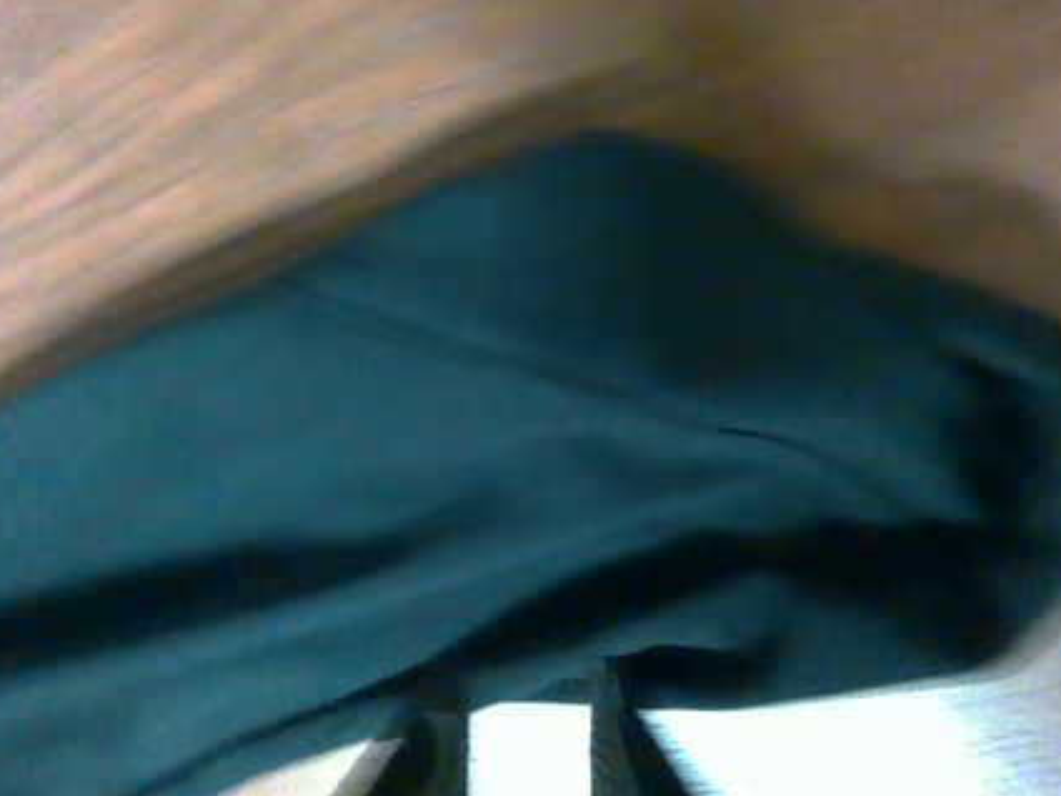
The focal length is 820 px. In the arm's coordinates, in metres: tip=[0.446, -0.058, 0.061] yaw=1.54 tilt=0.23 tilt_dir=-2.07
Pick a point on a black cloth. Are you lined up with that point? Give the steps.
Black cloth: at (596, 426)
Going straight down, the gripper lands at: (598, 505)
Offset right in the picture ≈ 0.000 m
Offset up in the picture ≈ 0.016 m
Picture right, in the arm's axes = (cos(yaw), sin(yaw)) = (cos(1.54), sin(1.54)) = (0.031, 1.000)
Picture up, in the arm's axes = (-sin(yaw), cos(yaw)) = (-1.000, 0.031)
Move = offset right × picture right + offset up × picture up = 0.000 × (0.031, 1.000) + 0.016 × (-1.000, 0.031) = (-0.016, 0.000) m
New position = tip + move = (0.446, -0.058) + (-0.016, 0.000) = (0.430, -0.058) m
Distance to move = √((-0.016)² + 0.000²) = 0.016 m
Lined up (within 0.02 m)? 0.016 < 0.02, so yes
